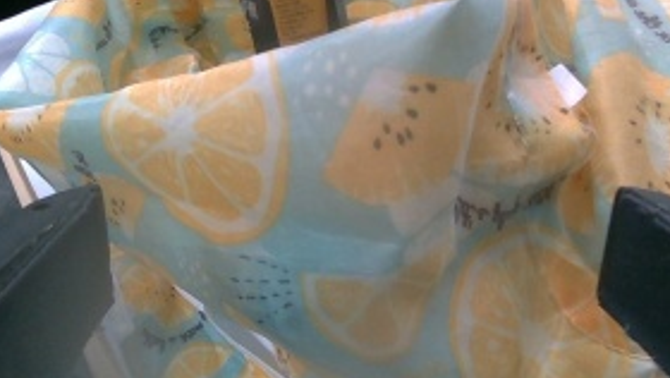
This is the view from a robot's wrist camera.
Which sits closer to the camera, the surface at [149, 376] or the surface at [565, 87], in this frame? The surface at [565, 87]
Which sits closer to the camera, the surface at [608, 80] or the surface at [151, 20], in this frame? The surface at [608, 80]
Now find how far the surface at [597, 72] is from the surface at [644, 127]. 1.7 cm
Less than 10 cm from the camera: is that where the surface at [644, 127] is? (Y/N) N
